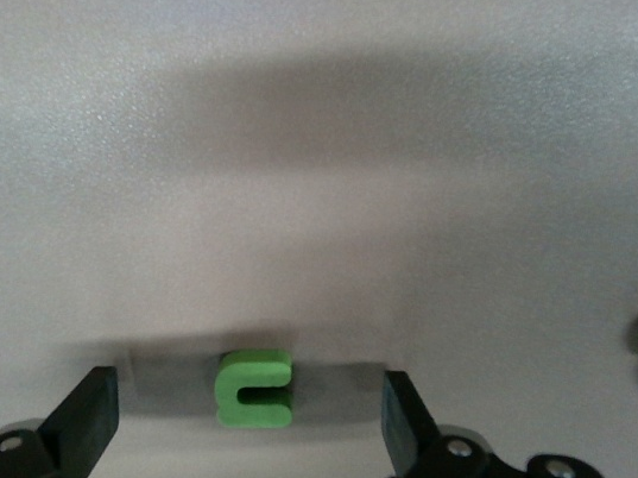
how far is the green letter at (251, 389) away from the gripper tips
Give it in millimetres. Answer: approx. 15 millimetres
